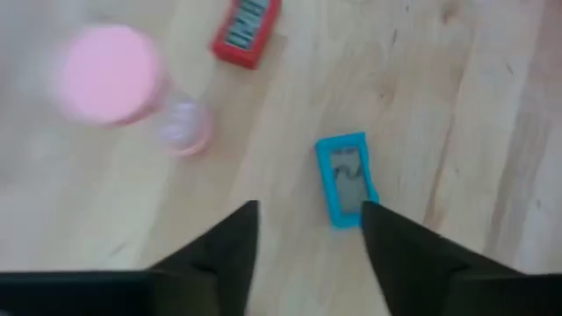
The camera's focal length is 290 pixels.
Q: Are the gripper and the flat teal rectangular case at pixel <345, 178> aligned to within 1 inch?
A) No
B) Yes
A: A)
Q: Are the gripper and the blurred pink disc at pixel <110, 75> aligned to within 2 inches?
A) Yes
B) No
A: B)
Q: What's the forward offset of the blurred pink disc at pixel <110, 75> from the fingertips along the tool axis?
A) 0.4 inches
B) 0.9 inches
A: B)
Q: Along the gripper's forward direction, how far do the fingertips have left to the flat teal rectangular case at pixel <345, 178>?
A) 3.7 inches
B) 2.1 inches
A: A)
